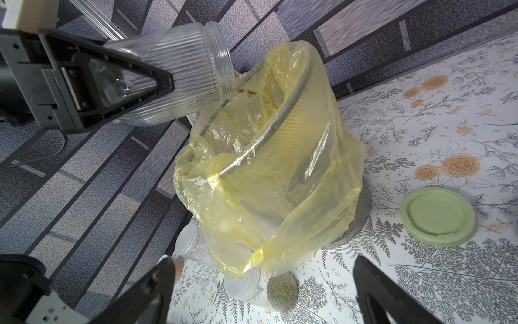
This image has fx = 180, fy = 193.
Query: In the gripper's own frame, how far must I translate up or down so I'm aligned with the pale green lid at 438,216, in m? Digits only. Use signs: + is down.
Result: 0.090
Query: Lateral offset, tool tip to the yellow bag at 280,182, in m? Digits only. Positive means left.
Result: -0.018
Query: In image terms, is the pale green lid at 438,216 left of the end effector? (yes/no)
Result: no
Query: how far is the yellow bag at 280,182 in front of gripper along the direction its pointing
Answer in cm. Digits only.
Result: 9.6
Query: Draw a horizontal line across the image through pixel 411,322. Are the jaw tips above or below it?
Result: above
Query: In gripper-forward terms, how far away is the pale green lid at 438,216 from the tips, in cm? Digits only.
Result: 13.9
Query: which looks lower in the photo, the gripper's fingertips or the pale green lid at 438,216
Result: the gripper's fingertips
